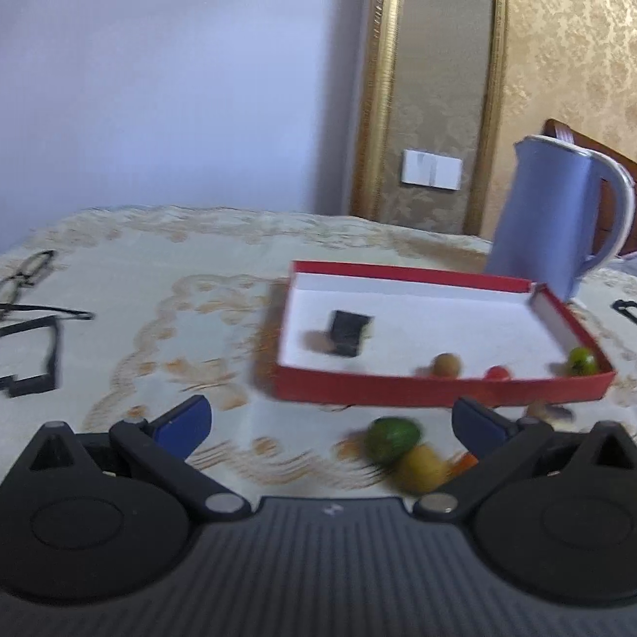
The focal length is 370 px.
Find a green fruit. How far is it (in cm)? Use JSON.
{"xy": [391, 436], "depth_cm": 21.1}
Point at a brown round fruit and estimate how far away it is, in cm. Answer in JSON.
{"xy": [445, 366], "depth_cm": 28.3}
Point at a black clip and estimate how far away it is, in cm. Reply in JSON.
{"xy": [48, 381], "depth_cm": 22.7}
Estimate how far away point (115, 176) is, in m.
0.836
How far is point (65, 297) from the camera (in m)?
0.347
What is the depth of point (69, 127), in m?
0.730
